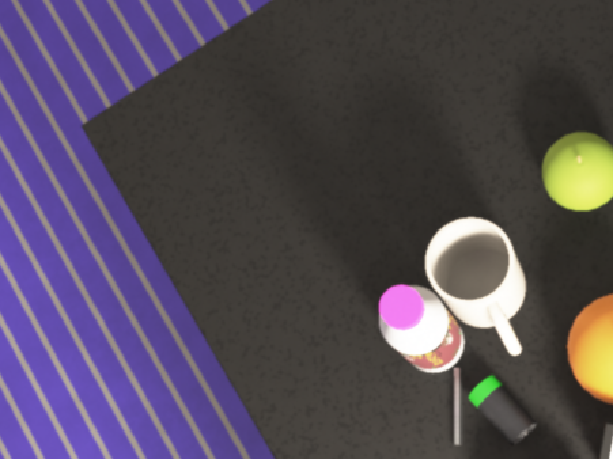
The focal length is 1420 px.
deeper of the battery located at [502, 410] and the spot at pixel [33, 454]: The spot at pixel [33, 454].
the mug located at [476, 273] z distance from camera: 112.3 cm.
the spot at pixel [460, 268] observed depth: 112.8 cm.
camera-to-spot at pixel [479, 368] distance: 110.9 cm.
